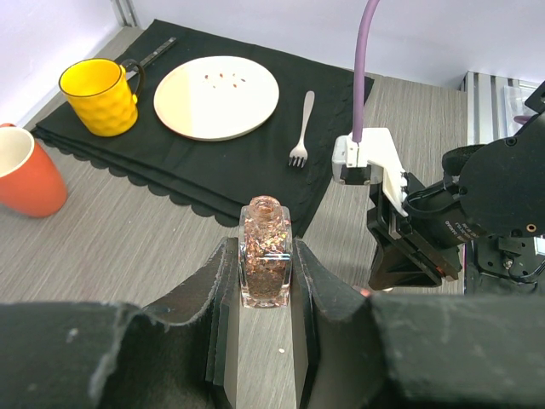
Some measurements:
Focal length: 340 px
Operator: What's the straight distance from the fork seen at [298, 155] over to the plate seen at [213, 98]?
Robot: It comes to 18.9 cm.
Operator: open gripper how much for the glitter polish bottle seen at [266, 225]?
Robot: Around 1.8 cm across.
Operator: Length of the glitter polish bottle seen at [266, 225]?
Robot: Estimated 4.4 cm.
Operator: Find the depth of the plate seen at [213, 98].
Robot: The camera is 56.8 cm from the plate seen at [213, 98].
